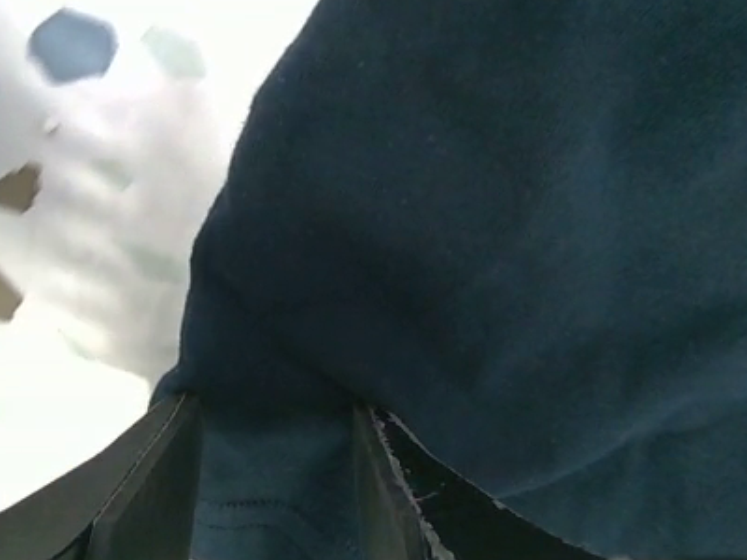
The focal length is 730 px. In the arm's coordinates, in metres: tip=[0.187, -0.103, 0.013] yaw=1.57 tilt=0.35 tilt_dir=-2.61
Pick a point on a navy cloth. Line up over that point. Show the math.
Navy cloth: at (559, 206)
Spot straight below the gripper: (276, 408)
Offset right in the image ≈ 0.046 m
Offset up in the image ≈ 0.050 m
Image right, in the arm's axes = (cos(yaw), sin(yaw)) = (cos(1.57), sin(1.57)) = (0.001, 1.000)
Image up, in the arm's axes = (-sin(yaw), cos(yaw)) = (-1.000, 0.001)
Move = offset right * image right + offset up * image up = 0.046 * (0.001, 1.000) + 0.050 * (-1.000, 0.001) = (-0.050, 0.046) m
New position = tip + move = (0.187, -0.103) + (-0.050, 0.046) = (0.137, -0.057) m
Length of the move = sqrt((-0.050)^2 + 0.046^2) = 0.068 m
Lined up before the move (within 0.02 m)? 0.068 >= 0.02, so no
